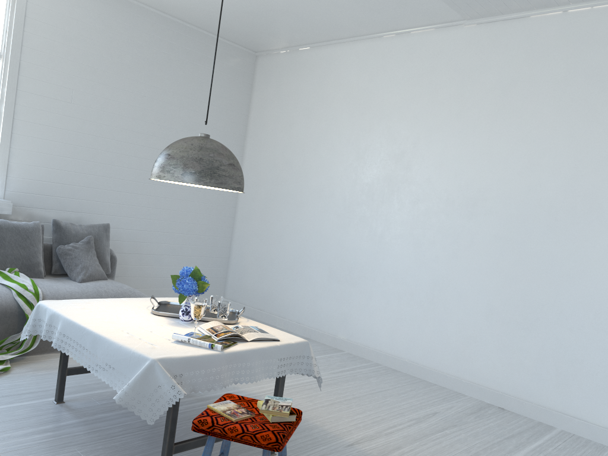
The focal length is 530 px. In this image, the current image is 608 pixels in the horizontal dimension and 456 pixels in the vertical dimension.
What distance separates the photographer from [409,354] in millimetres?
5555

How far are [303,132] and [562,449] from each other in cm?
453

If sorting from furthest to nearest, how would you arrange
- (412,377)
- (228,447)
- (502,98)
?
(412,377), (502,98), (228,447)

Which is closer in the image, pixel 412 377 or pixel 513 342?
pixel 513 342

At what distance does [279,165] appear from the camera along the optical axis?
706 cm

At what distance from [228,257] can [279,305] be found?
49.3 inches

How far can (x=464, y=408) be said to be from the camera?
4682 millimetres

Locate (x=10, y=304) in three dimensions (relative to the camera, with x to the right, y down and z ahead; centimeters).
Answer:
(-241, 55, 433)

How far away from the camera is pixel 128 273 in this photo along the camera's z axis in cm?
653

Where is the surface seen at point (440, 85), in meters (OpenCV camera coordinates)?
(1.43, -1.59, 5.51)

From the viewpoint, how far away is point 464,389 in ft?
16.7

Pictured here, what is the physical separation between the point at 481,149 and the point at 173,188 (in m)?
3.83

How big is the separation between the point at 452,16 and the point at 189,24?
3.27 m

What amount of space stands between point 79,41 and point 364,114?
3264mm

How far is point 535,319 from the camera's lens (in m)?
4.71

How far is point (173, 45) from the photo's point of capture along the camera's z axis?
657cm

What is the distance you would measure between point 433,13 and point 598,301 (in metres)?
3.14

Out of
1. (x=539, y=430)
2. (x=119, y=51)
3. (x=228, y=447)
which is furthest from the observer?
(x=119, y=51)

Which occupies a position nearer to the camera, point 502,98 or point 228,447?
point 228,447

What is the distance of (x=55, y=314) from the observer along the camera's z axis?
316cm

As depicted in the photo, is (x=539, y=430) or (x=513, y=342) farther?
(x=513, y=342)

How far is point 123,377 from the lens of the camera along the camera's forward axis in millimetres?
2683

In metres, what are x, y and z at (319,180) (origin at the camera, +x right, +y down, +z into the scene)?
(0.20, -0.71, 6.56)
